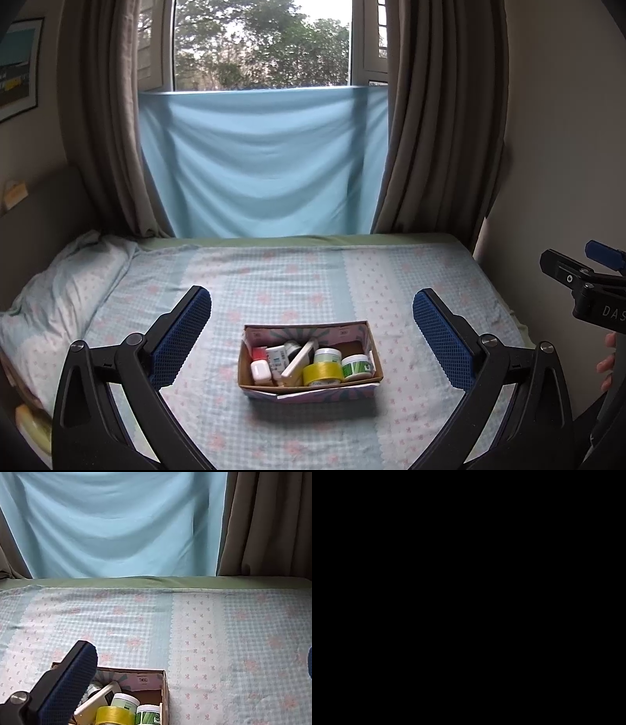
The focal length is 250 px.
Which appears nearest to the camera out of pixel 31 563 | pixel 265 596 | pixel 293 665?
pixel 293 665

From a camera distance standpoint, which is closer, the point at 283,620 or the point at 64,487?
the point at 283,620

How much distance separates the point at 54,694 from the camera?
8.5cm

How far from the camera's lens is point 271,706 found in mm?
566

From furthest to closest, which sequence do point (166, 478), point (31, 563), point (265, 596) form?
point (31, 563) → point (166, 478) → point (265, 596)

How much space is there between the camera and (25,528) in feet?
4.011

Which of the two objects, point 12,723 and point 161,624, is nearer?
point 12,723

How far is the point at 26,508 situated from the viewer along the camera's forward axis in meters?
1.145

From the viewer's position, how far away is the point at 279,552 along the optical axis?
93.6cm

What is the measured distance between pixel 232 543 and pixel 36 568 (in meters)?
1.114

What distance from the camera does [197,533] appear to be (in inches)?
44.79

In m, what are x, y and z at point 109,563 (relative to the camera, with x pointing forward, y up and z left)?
(1.287, 0.178, 0.244)

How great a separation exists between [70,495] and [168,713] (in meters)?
1.018

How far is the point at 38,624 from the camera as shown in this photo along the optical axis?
898mm

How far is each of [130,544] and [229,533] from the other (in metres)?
0.502

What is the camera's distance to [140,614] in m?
0.893

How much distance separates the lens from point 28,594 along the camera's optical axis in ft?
3.380

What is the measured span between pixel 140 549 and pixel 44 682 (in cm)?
116.2

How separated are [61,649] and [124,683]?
287 mm

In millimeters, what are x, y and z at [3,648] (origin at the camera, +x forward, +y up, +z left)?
(815, -200, 583)

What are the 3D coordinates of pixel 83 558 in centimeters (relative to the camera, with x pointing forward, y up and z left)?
(129.3, 20.4, 39.0)

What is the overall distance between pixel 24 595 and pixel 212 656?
0.837 metres

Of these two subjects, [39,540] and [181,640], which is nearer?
[181,640]
